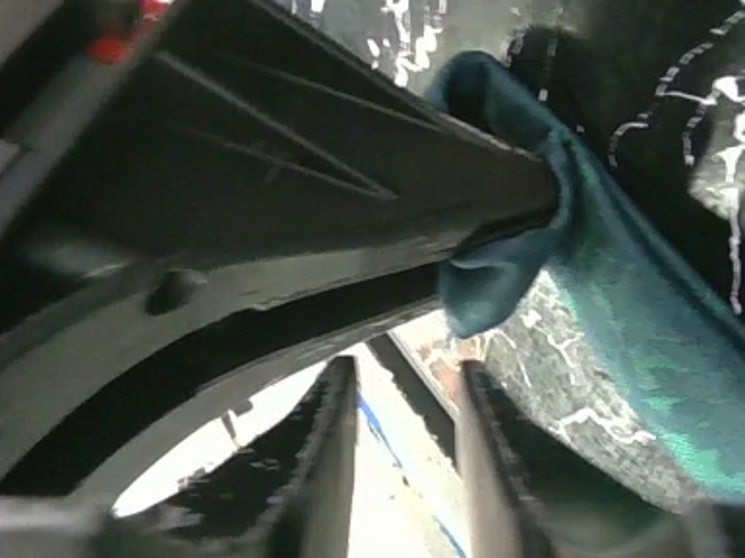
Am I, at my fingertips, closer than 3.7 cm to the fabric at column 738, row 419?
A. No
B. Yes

A

